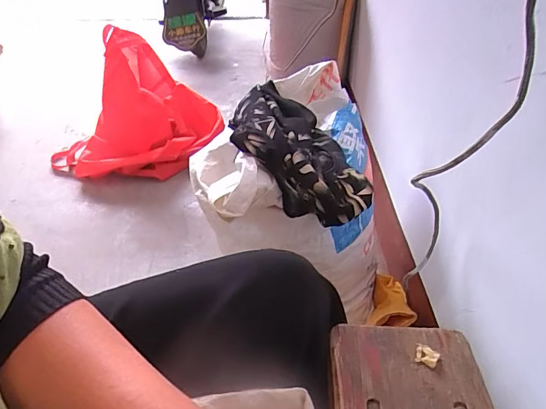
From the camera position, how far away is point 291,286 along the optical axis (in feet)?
1.423

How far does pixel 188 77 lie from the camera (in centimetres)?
218.6

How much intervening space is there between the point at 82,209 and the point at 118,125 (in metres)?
0.307

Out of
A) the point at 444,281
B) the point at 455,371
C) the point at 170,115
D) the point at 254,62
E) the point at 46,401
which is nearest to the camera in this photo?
the point at 46,401

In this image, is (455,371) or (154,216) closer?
(455,371)

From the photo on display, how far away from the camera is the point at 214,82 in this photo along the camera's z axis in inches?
82.29

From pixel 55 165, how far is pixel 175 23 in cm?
121.7

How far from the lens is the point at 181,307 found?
40.1 centimetres

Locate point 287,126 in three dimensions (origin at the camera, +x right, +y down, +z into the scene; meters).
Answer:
(0.024, -0.132, 0.701)

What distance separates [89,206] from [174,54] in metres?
1.217

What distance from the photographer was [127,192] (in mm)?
1333

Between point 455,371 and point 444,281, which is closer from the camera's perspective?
point 455,371

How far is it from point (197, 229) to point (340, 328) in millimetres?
802

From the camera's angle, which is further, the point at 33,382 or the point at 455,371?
the point at 455,371

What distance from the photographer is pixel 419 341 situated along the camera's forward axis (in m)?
0.405

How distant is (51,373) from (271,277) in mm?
233

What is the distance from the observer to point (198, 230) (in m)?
1.162

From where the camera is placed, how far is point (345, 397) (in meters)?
0.365

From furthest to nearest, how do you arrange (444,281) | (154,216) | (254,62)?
(254,62), (154,216), (444,281)

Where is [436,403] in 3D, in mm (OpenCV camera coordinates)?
(142, 173, 360)

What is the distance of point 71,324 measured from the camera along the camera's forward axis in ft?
0.847

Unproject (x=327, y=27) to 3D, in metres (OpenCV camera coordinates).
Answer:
(0.187, -0.613, 1.429)

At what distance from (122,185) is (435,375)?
1197 millimetres
